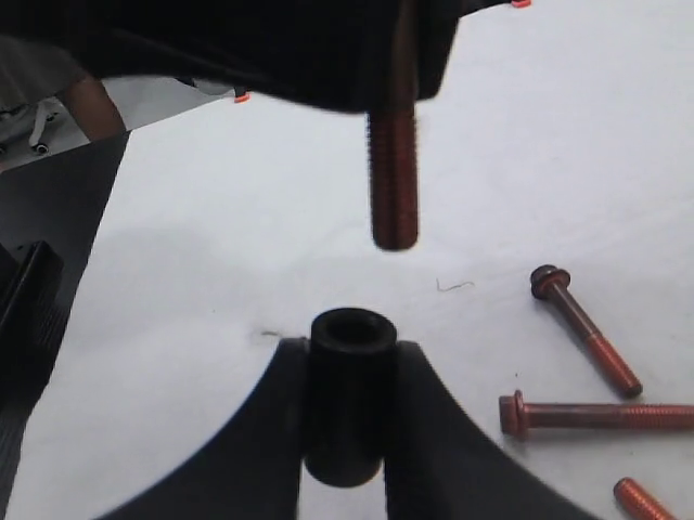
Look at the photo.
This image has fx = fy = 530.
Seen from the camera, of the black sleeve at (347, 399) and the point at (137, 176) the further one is the point at (137, 176).
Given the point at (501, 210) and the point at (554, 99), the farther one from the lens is the point at (554, 99).
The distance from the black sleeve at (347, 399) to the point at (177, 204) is 379 mm.
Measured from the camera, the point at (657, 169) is 323 mm away.
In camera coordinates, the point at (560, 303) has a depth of 258 mm.
